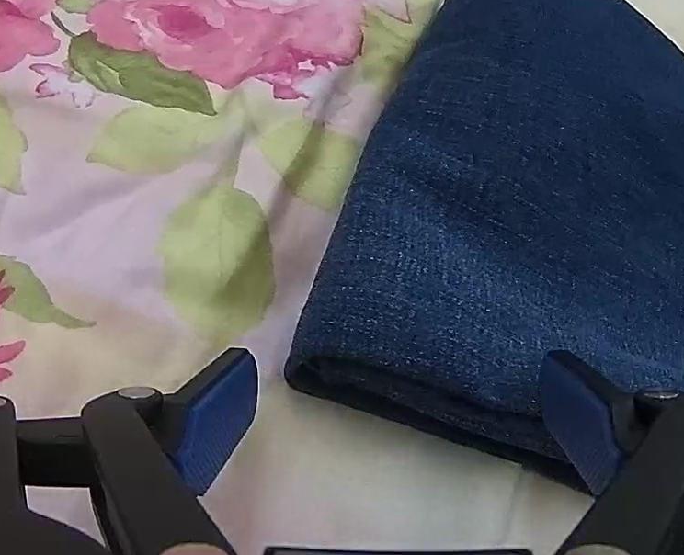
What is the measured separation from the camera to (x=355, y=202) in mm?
201

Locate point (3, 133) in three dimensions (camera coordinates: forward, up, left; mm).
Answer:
(191, 42, 106)

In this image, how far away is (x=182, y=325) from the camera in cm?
18.0

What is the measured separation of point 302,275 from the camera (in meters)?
0.201

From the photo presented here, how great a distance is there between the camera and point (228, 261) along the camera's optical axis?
195 millimetres

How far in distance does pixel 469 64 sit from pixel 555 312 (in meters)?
0.094

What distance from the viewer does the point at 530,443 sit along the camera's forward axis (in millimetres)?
181

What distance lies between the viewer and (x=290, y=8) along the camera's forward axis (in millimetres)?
262

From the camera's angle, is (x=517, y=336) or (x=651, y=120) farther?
(x=651, y=120)

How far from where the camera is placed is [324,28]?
261 millimetres

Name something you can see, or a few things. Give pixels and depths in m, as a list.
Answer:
- flower-print bedspread (74,28): 0.221 m

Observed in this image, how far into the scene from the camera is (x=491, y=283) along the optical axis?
0.197 meters

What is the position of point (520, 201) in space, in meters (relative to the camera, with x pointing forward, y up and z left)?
(0.212, 0.024, -0.057)

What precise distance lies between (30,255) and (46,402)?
4.4 centimetres

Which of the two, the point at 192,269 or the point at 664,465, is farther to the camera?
the point at 192,269

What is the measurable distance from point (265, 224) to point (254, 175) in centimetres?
1.8

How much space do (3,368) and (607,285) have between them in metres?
0.181

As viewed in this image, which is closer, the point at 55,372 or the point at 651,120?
the point at 55,372
